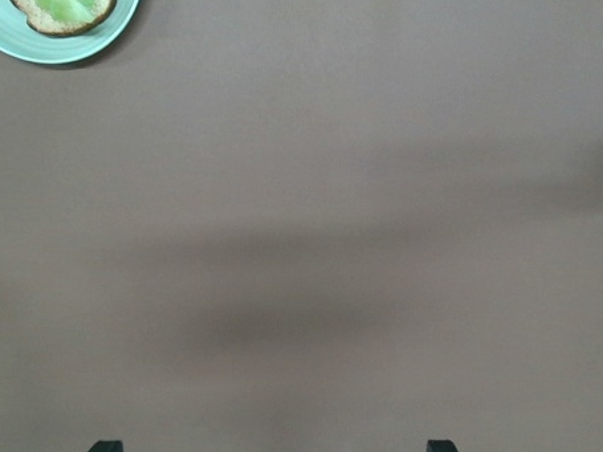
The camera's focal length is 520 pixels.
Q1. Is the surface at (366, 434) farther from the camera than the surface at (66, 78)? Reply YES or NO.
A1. YES

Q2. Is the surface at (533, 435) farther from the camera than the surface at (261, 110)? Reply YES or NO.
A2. YES

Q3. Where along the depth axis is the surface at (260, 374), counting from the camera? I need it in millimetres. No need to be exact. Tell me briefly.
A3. It's roughly 625 mm from the lens.

